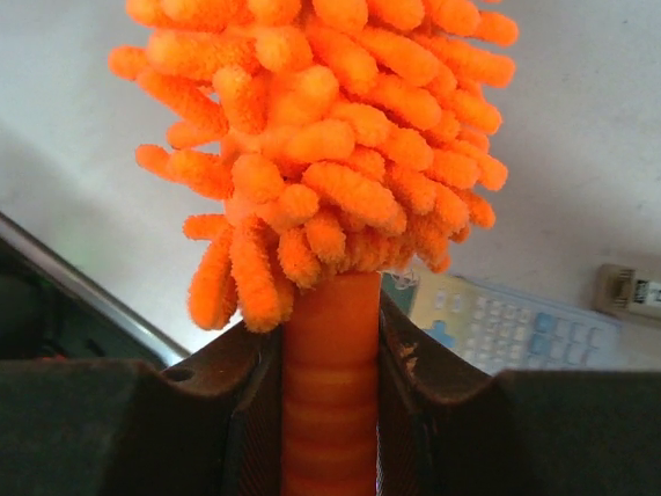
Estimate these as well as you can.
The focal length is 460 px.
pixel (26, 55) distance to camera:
32 cm
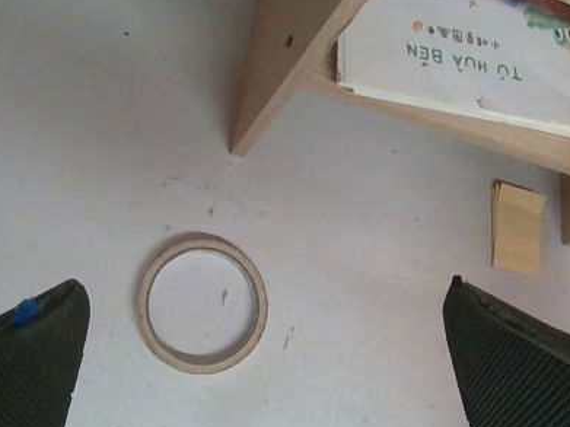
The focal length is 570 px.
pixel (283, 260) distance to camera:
43 cm
